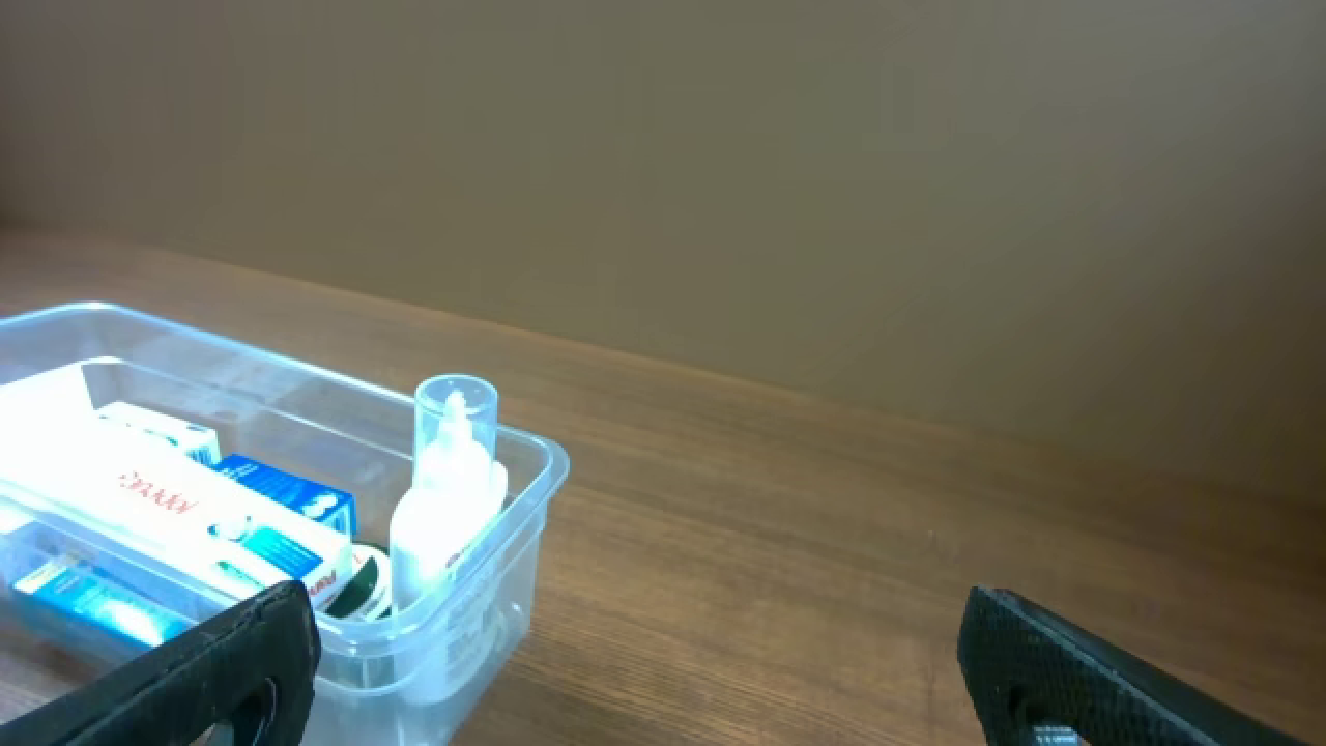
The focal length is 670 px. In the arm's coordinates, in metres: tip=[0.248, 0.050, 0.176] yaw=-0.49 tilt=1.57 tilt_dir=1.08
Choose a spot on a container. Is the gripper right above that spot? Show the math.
Container: pixel (320, 423)
Going straight down, the gripper lands: below the picture
Error right in the picture ≈ -0.166 m
Error up in the picture ≈ 0.238 m
Picture right, in the arm's axes = (cos(yaw), sin(yaw)) = (cos(-0.49), sin(-0.49)) = (0.882, -0.471)
Picture up, in the arm's axes = (-sin(yaw), cos(yaw)) = (0.471, 0.882)
Move = error right × picture right + error up × picture up = -0.166 × (0.882, -0.471) + 0.238 × (0.471, 0.882) = (-0.034, 0.288) m
Target = tip + move = (0.248, 0.050) + (-0.034, 0.288) = (0.214, 0.338) m
Length of the move = √((-0.034)² + 0.288²) = 0.290 m
Lined up (within 0.02 m)? 0.290 ≥ 0.02, so no
